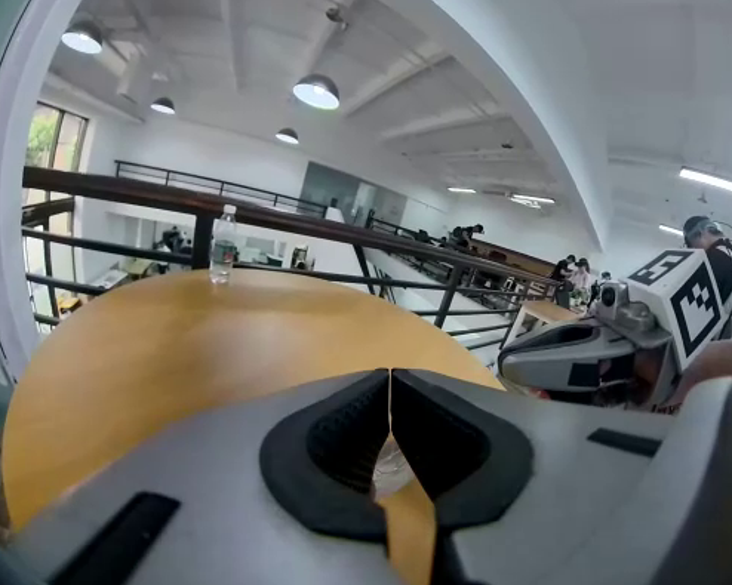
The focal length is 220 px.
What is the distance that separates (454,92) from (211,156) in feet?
19.040

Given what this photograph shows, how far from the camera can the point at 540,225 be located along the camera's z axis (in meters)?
4.913

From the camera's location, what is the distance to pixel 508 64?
811 millimetres

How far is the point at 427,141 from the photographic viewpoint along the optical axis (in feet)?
15.467

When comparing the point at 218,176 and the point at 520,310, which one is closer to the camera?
the point at 520,310

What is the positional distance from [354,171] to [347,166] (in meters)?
0.248

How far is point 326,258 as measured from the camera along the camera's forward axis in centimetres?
518.2

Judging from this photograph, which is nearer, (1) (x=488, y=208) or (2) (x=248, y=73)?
(2) (x=248, y=73)

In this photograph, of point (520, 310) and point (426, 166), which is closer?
point (520, 310)

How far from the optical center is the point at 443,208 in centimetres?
695.6

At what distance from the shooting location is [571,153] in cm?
155.3

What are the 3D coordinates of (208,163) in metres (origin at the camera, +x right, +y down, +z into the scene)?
(-4.134, -3.114, 4.554)

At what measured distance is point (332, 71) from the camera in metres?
3.108

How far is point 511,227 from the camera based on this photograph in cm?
536.9

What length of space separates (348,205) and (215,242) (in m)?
6.046

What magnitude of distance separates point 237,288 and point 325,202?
5.916m

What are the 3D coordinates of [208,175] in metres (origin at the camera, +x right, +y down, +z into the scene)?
(-4.142, -2.836, 4.680)
